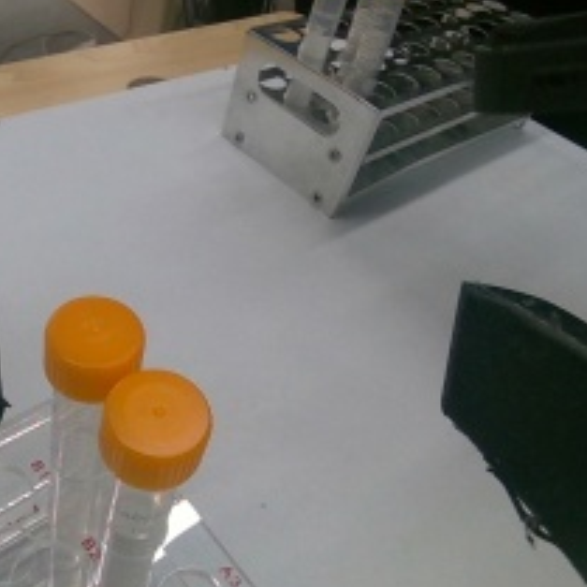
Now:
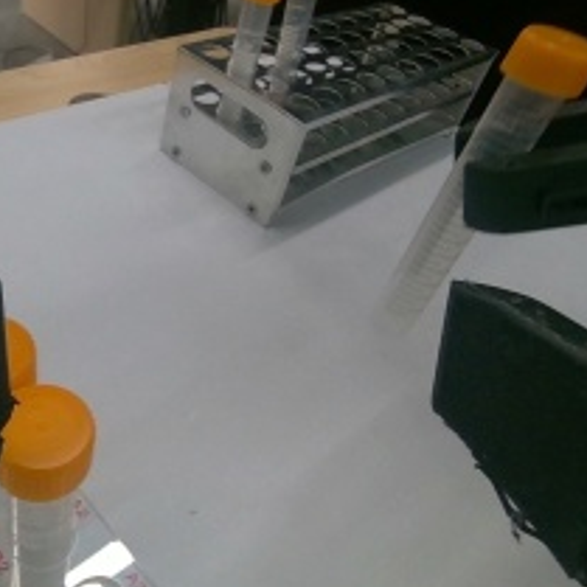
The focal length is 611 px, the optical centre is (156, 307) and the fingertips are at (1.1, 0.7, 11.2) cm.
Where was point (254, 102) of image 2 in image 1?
[326, 87]
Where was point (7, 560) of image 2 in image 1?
[98, 547]
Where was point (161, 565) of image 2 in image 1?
[237, 558]
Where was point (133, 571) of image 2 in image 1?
[227, 565]
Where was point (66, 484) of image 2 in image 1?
[179, 473]
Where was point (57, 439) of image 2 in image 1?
[174, 425]
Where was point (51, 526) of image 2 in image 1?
[152, 516]
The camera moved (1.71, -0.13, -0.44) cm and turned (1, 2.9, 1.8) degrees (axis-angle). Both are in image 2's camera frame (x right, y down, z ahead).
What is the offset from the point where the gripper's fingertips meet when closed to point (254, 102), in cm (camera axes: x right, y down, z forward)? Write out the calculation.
In image 1: (326, 87)
Lens distortion: small
With the camera's turn undone = (326, 87) rotated by (-1, -2.9, -1.8) degrees = (286, 97)
Disparity in x = 286 - 254 = 32 px
Pixels from centre = 286 - 156 = 130 px
Depth = (focal length * move right - pixels from centre * move ahead) / disparity = (611 * 1.71 - 130 * (-0.44)) / 32 = (1044.81 - (-57.2)) / 32 = 1102.01 / 32 = 34.4 cm
Right of the camera = (x - centre x) * depth / focal length = (254 - 156) * 34.4 / 611 = 5.5 cm
Down from the camera = (y - centre y) * depth / focal length = (102 - 307) * 34.4 / 611 = -11.5 cm
Offset = (right, down, depth) - fingertips = (5.5, -11.5, 34.4) - (1.1, 0.7, 11.2) = (4.4, -12.2, 23.2) cm
Would closing now pinch that exact spot? no
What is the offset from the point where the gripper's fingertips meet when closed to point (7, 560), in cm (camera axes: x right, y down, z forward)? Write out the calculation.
In image 1: (98, 547)
Lens distortion: small
With the camera's turn undone = (98, 547) rotated by (-1, -2.9, -1.8) degrees = (74, 563)
Disparity in x = 74 - 7 = 67 px
Pixels from centre = 74 - 156 = -82 px
Depth = (focal length * move right - pixels from centre * move ahead) / disparity = (611 * 1.71 - (-82) * (-0.44)) / 67 = (1044.81 - 36.08) / 67 = 1008.73 / 67 = 15.1 cm
Right of the camera = (x - centre x) * depth / focal length = (7 - 156) * 15.1 / 611 = -3.7 cm
Down from the camera = (y - centre y) * depth / focal length = (560 - 307) * 15.1 / 611 = 6.3 cm
Offset = (right, down, depth) - fingertips = (-3.7, 6.3, 15.1) - (1.1, 0.7, 11.2) = (-4.8, 5.6, 3.9) cm
Would closing now pinch that exact spot? no
